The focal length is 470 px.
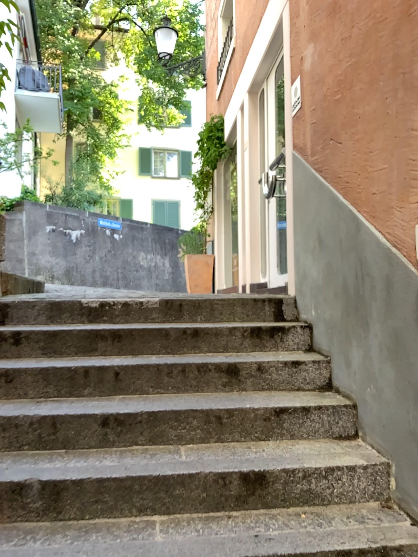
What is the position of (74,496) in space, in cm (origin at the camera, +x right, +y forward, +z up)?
(-50, 174, -81)

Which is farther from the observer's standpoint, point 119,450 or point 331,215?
point 331,215

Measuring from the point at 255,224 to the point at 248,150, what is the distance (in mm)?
767

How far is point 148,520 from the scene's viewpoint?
1.69m

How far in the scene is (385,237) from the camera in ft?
6.25

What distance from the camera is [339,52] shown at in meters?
2.37

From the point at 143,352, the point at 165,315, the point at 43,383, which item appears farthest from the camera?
the point at 165,315

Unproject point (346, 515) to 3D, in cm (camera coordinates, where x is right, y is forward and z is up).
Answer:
(51, 174, -89)

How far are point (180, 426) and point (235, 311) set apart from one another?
1.03 m

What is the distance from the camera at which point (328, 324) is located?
2525 millimetres

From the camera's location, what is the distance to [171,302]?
9.98 feet

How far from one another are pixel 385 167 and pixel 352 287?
0.58 metres

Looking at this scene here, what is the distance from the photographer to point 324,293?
259cm

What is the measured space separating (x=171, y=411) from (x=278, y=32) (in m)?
2.81

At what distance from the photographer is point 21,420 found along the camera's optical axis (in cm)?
209

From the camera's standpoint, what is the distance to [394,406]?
181cm

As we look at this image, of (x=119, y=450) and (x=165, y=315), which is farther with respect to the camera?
(x=165, y=315)

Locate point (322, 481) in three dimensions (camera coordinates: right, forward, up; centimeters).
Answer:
(44, 185, -80)

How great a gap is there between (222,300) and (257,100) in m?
2.21

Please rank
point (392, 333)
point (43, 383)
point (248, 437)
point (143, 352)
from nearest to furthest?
point (392, 333) < point (248, 437) < point (43, 383) < point (143, 352)

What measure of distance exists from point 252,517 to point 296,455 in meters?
0.33

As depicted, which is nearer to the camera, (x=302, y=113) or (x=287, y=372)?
(x=287, y=372)

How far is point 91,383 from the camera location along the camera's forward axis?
236 centimetres
